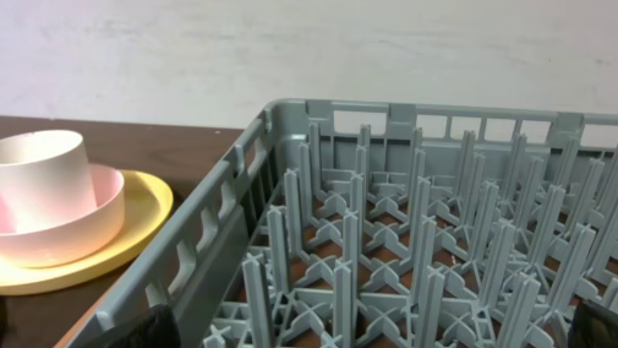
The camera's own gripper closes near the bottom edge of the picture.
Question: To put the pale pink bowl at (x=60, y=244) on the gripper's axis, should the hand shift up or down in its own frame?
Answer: down

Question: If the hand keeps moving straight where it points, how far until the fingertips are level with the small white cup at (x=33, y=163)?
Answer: 22 centimetres

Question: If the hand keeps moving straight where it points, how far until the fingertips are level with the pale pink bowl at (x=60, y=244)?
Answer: 20 centimetres

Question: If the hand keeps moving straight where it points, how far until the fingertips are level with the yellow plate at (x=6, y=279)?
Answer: 18 centimetres

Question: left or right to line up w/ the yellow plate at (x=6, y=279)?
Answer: left

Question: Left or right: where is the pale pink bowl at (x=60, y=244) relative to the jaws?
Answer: left

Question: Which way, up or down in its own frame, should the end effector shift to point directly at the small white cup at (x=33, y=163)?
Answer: down

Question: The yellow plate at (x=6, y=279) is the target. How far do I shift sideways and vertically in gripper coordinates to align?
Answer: left by 29 centimetres, down by 12 centimetres

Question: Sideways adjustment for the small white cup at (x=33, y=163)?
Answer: left by 27 centimetres

